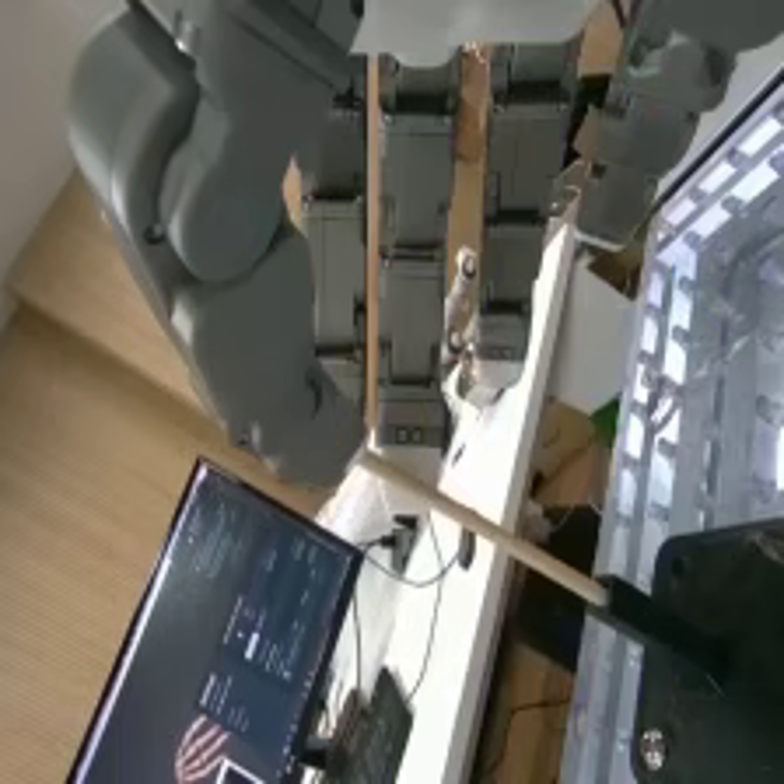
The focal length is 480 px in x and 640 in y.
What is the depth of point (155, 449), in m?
2.522
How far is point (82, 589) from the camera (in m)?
2.304
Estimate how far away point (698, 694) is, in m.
0.160
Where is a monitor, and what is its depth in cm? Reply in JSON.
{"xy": [222, 666], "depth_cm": 79.0}
